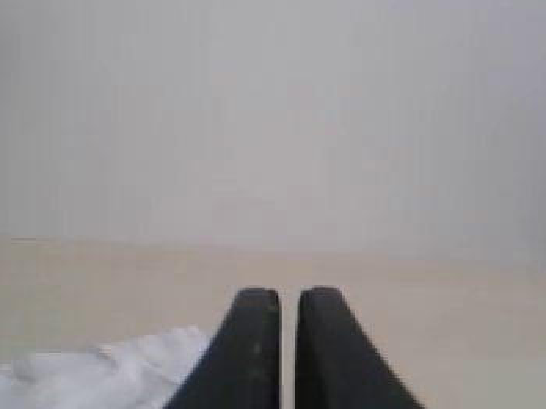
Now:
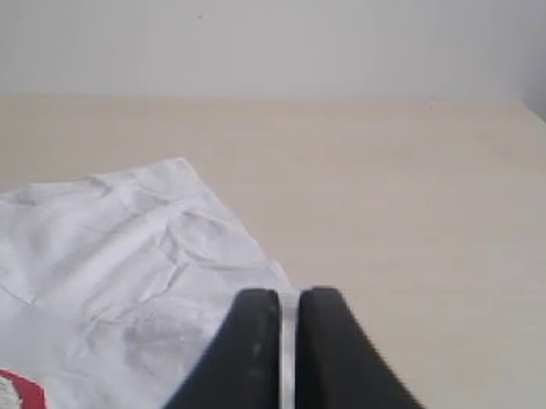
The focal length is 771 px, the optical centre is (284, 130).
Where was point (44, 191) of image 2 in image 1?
[46, 365]
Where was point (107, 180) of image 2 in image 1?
[114, 354]
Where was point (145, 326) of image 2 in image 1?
out of view
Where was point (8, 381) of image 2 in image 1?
out of view
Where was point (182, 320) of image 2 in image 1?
out of view
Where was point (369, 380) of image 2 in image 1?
on the gripper
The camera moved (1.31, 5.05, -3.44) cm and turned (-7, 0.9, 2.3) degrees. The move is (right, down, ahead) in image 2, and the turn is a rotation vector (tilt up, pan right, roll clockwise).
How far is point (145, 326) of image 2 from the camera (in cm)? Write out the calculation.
Same point in image 1: out of view, so can't triangulate
Estimated depth ≈ 43.5 cm
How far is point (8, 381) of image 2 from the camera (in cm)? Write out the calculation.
Same point in image 1: out of view, so can't triangulate
Estimated depth ≈ 38.8 cm
